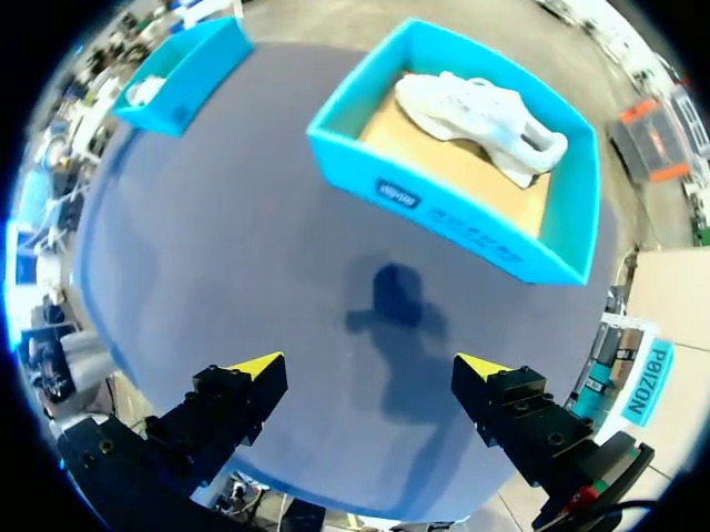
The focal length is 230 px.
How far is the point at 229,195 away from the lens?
0.33 m

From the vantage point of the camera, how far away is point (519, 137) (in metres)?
0.24

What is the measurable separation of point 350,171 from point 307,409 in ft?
1.20

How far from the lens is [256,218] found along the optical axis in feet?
1.08

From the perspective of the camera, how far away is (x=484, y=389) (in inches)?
3.15

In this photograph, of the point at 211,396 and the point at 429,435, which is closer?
the point at 211,396

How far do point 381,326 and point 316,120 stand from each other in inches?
11.02

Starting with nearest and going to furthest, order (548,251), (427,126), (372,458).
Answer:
(548,251), (427,126), (372,458)

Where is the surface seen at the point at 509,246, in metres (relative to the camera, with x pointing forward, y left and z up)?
(0.237, -0.163, 0.030)

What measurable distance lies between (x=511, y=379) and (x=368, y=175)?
0.769 ft

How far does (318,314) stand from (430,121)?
1.125 ft

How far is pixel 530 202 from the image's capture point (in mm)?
335

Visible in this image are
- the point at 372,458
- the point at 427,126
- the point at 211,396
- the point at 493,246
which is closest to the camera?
the point at 211,396

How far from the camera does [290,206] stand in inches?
13.07

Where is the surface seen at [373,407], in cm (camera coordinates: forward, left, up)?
(33.4, -0.5, -21.9)

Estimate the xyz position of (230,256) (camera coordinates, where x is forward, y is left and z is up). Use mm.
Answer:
(330, 227, 26)

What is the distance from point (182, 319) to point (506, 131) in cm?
61.7

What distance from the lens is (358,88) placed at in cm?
21.8

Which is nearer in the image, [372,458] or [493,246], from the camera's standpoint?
[493,246]

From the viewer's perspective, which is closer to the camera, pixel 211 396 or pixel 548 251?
pixel 211 396

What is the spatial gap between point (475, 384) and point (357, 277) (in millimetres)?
257

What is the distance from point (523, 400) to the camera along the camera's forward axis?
0.06m

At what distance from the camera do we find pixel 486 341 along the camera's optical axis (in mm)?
338
